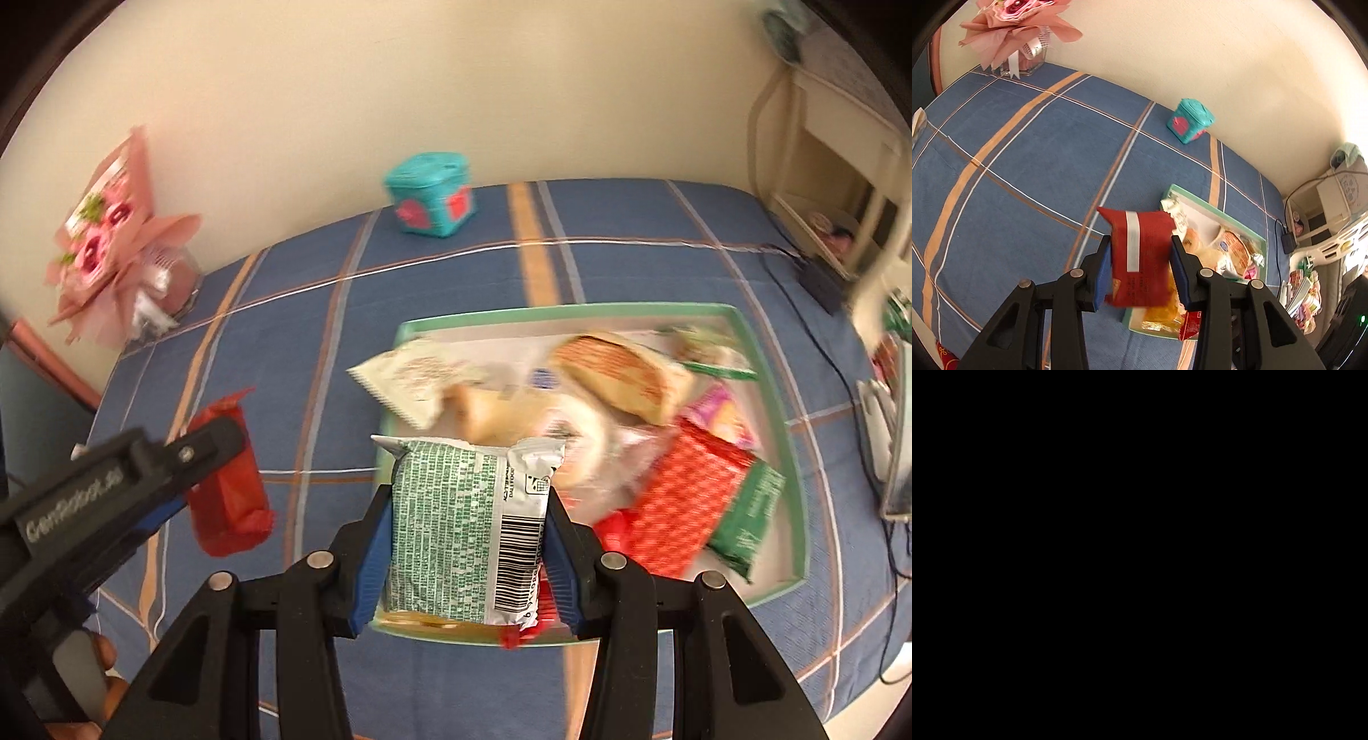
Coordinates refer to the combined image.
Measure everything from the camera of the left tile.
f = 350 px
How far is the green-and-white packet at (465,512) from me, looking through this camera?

10 centimeters.

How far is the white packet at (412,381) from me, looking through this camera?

23 centimeters.

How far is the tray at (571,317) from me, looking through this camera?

26 centimeters.

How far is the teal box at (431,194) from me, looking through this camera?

32 centimeters.

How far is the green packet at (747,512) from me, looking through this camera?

16 centimeters.

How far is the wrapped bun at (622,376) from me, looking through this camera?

21 centimeters.

